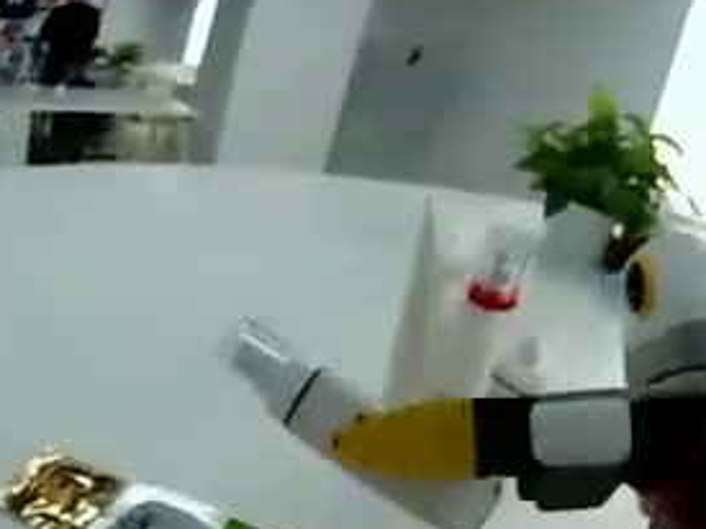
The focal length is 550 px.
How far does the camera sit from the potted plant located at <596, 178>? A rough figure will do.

0.97 meters.

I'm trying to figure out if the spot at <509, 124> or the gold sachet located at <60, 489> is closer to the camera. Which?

The gold sachet located at <60, 489>.

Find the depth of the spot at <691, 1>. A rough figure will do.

2.03 meters.

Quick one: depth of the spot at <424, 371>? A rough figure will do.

0.34 meters.

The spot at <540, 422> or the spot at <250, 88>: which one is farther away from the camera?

The spot at <250, 88>.

